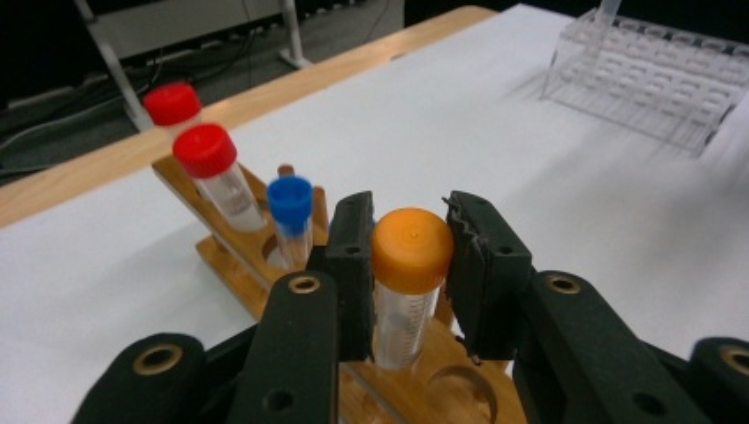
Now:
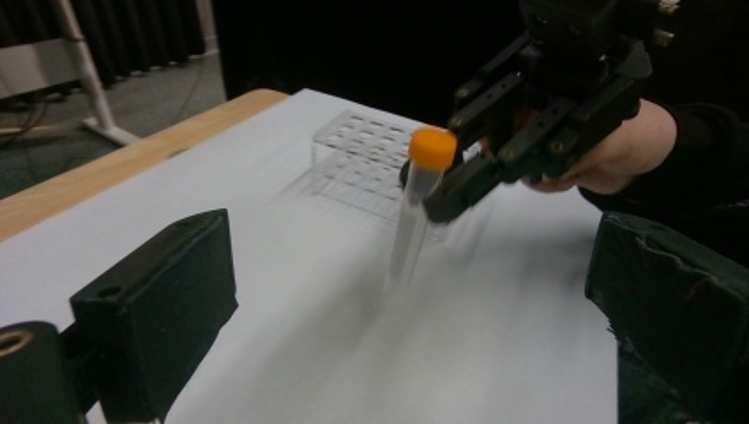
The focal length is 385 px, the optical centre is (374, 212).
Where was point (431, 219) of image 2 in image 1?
moved
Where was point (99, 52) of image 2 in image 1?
out of view
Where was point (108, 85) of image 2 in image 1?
[299, 21]
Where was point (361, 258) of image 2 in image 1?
[597, 161]
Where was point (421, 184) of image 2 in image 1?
moved
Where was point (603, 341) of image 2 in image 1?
out of view
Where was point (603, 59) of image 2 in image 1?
out of view
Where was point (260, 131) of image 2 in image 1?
[477, 41]
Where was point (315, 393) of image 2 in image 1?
[560, 262]
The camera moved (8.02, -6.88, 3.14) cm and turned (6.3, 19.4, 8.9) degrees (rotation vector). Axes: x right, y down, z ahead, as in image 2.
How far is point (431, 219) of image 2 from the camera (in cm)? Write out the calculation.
Same point in image 1: it moved, so can't triangulate
Depth by eye ≈ 19.2 cm
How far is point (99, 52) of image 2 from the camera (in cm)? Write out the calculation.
Same point in image 1: out of view, so can't triangulate
Depth by eye ≈ 195.4 cm
